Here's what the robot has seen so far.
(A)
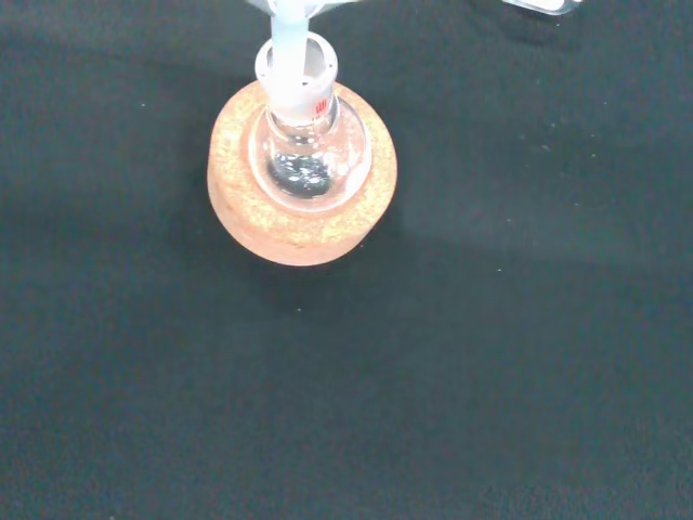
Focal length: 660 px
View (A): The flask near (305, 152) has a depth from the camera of 25.7 centimeters.
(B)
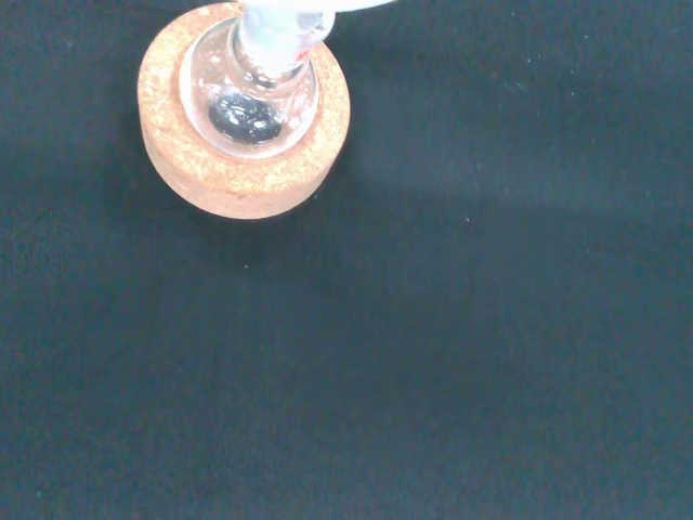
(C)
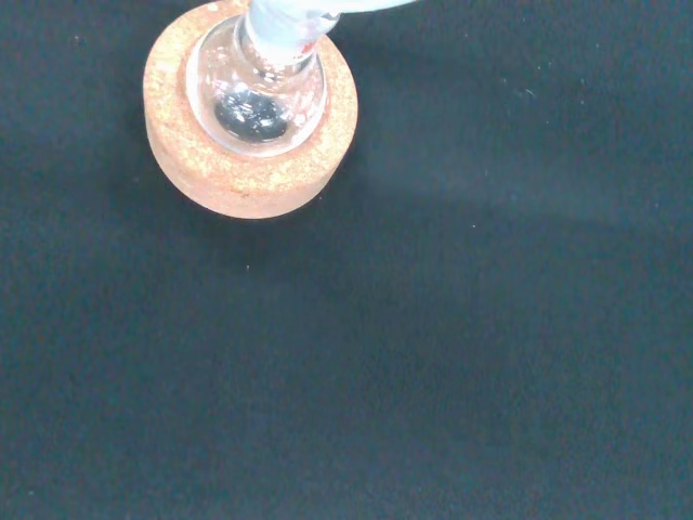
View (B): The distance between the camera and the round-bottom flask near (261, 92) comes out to 23.1 centimeters.
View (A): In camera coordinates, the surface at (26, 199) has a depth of 26.8 centimeters.
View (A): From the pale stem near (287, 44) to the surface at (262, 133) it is 6.2 centimeters.
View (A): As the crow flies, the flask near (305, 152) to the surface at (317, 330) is 7.7 centimeters.
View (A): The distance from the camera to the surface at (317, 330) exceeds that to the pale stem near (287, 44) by 7.8 centimeters.
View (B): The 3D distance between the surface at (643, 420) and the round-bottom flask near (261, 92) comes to 21.0 centimeters.
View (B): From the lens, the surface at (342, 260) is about 27.1 centimeters away.
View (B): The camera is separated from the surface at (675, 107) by 33.5 centimeters.
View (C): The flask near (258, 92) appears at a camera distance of 22.9 centimeters.
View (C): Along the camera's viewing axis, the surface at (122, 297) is 24.2 centimeters out.
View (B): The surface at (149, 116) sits 23.3 centimeters from the camera.
